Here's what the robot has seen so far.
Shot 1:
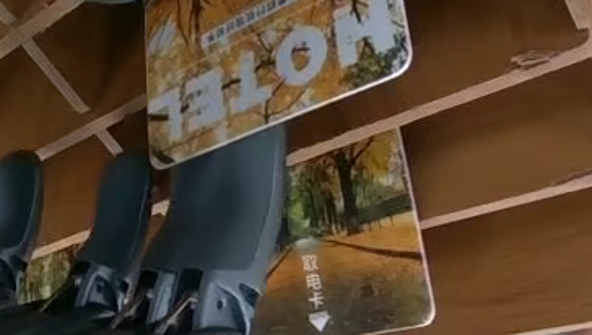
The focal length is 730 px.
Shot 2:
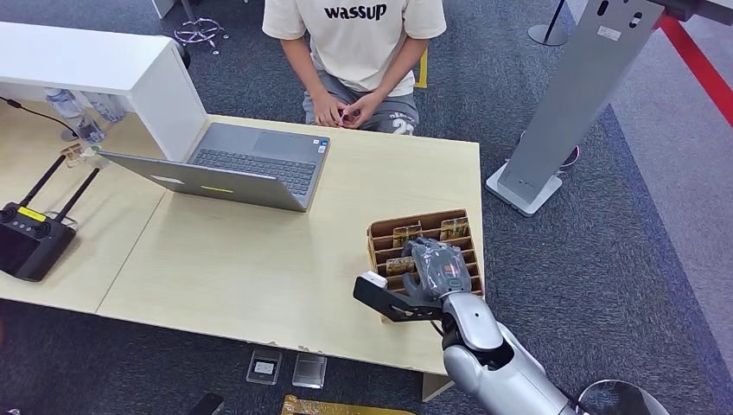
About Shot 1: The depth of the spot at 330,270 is 16.1 centimetres.
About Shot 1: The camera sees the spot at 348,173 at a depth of 16.0 centimetres.
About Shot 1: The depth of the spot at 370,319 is 15.7 centimetres.
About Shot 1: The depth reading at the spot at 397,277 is 15.3 centimetres.
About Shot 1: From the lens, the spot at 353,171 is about 16.0 centimetres away.
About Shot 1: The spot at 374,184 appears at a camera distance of 15.7 centimetres.
